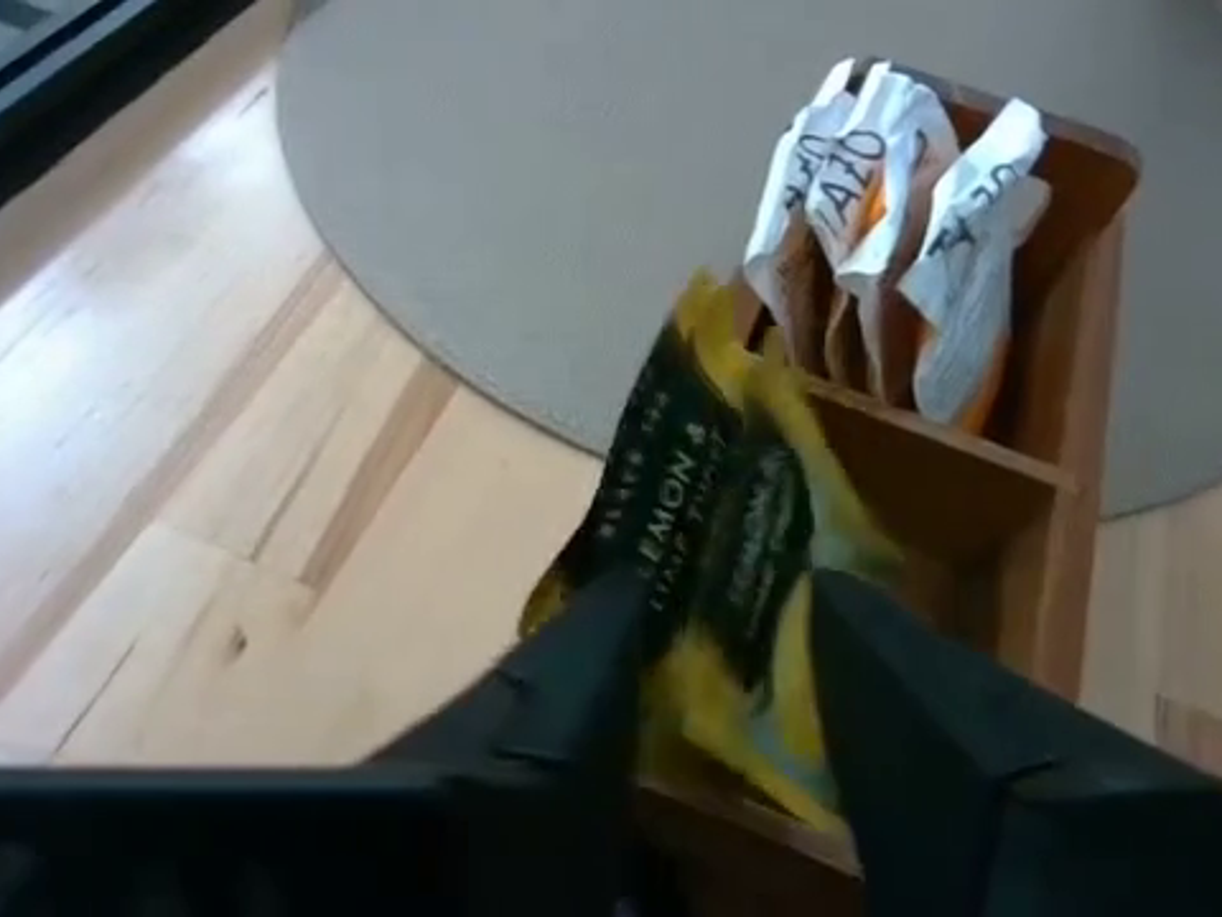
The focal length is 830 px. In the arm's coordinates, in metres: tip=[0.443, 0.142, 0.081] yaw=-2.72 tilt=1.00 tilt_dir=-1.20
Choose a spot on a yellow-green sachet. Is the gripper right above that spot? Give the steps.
Yellow-green sachet: at (709, 520)
Going straight down, the gripper lands at: (732, 643)
Offset right in the image ~ -0.005 m
Offset up in the image ~ 0.014 m
Image right, in the arm's axes = (cos(yaw), sin(yaw)) = (cos(-2.72), sin(-2.72)) = (-0.912, -0.409)
Image up, in the arm's axes = (-sin(yaw), cos(yaw)) = (0.409, -0.912)
Move = offset right * image right + offset up * image up = -0.005 * (-0.912, -0.409) + 0.014 * (0.409, -0.912) = (0.010, -0.011) m
New position = tip + move = (0.443, 0.142) + (0.010, -0.011) = (0.453, 0.131) m
Length of the move = sqrt(0.010**2 + (-0.011)**2) = 0.015 m
Lined up (within 0.02 m)? 0.015 < 0.02, so yes
